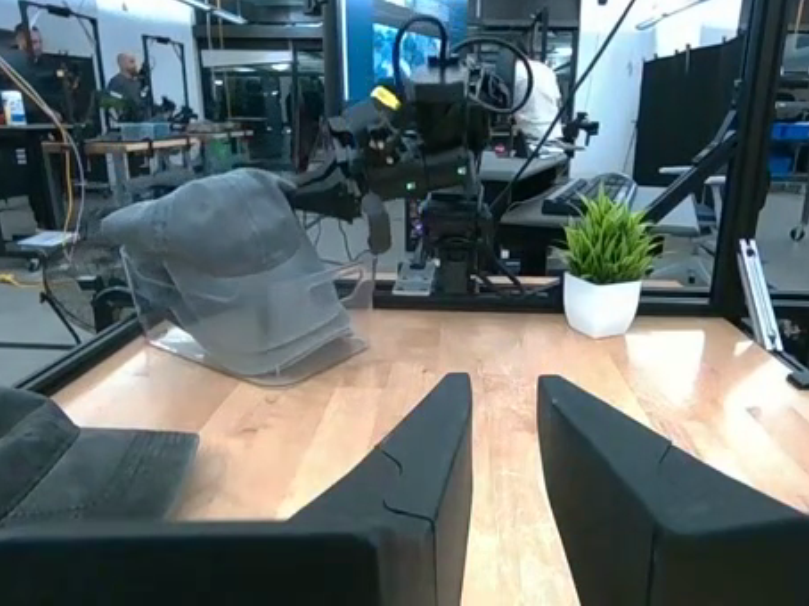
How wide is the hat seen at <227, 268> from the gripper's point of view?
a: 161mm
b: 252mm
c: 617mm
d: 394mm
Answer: a
